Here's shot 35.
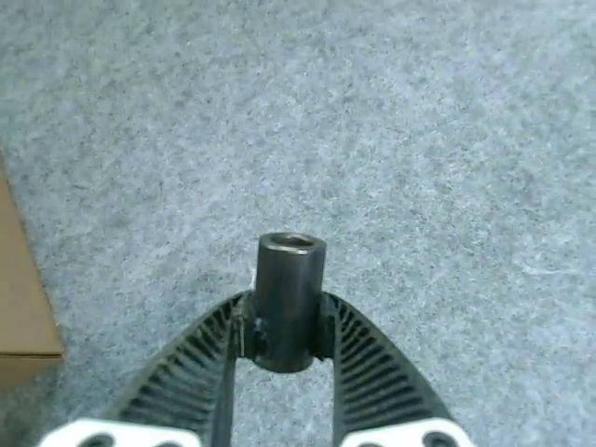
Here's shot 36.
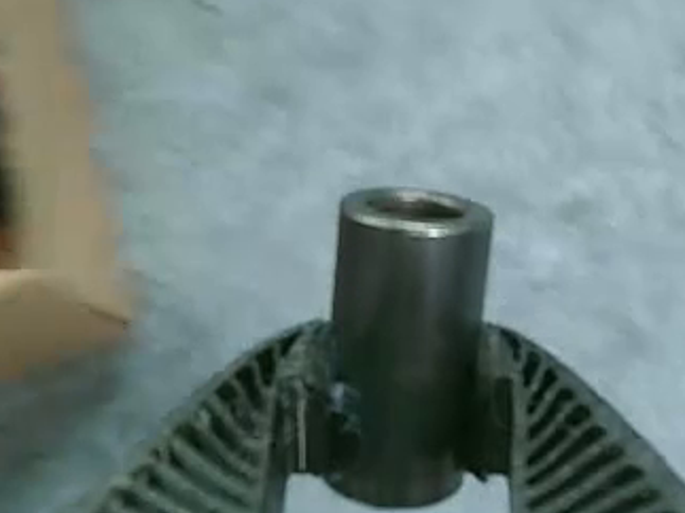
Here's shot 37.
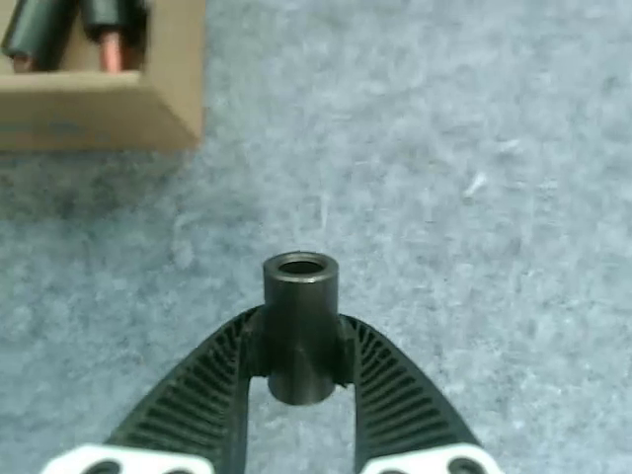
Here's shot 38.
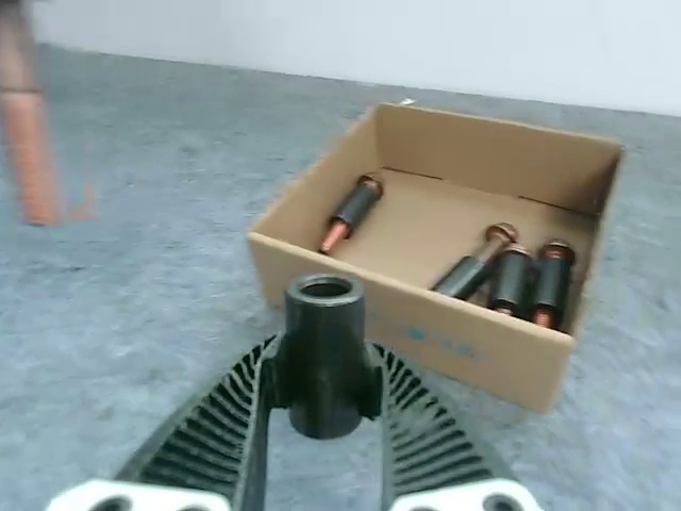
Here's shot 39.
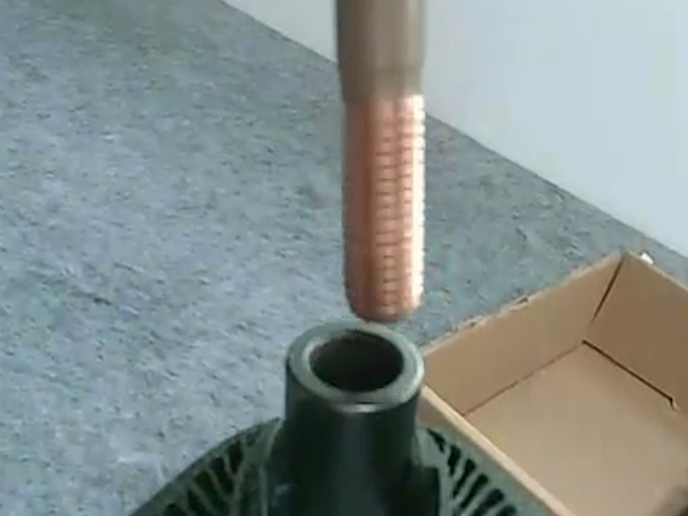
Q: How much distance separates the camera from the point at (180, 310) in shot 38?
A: Approx. 27.1 centimetres
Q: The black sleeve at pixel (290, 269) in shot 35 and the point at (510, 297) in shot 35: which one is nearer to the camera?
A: The black sleeve at pixel (290, 269) in shot 35
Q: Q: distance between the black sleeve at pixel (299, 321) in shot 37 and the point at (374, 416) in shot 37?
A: Approx. 2.9 centimetres
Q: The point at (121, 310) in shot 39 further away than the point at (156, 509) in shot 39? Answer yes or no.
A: Yes
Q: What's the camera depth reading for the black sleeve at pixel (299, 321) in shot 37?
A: Approx. 10.6 centimetres
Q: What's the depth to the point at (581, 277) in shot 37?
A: Approx. 16.3 centimetres
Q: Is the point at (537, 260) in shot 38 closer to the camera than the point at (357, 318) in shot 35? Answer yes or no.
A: No
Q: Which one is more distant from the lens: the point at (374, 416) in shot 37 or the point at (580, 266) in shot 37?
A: The point at (580, 266) in shot 37
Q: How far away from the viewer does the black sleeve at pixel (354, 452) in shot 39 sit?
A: Approx. 10.7 centimetres
